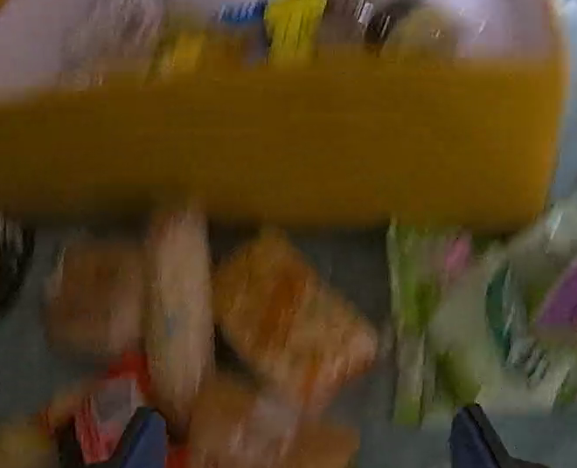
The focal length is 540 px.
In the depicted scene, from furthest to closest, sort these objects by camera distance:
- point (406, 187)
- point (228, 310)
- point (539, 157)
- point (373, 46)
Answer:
point (373, 46) > point (228, 310) > point (406, 187) > point (539, 157)

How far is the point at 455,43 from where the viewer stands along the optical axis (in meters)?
0.240

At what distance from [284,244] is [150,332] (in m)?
0.071

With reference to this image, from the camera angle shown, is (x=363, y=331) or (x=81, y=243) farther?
(x=81, y=243)

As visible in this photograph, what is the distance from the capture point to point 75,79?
0.360m

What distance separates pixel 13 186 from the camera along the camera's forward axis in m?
0.275

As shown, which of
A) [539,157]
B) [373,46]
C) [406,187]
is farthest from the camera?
[373,46]

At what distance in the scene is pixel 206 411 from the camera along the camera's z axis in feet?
0.667

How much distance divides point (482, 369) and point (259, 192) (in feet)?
0.385

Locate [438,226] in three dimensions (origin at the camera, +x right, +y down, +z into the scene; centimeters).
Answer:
(6.3, -0.4, 22.2)

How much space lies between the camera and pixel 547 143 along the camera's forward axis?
0.527 ft

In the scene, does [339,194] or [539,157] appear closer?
[539,157]

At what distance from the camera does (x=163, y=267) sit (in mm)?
223

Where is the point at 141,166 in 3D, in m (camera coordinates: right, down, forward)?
(-0.064, -0.030, 0.229)

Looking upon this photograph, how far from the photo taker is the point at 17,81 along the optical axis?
33.0 cm

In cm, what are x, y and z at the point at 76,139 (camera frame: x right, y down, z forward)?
(-9.2, -4.2, 21.8)

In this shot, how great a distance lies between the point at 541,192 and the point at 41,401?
270 millimetres

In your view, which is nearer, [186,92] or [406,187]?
[186,92]

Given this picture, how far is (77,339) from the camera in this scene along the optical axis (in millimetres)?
249

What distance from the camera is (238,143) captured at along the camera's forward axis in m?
0.201

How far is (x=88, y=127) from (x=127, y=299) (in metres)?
0.084

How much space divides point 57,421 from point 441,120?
20.8 centimetres

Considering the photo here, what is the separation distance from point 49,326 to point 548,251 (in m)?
0.238
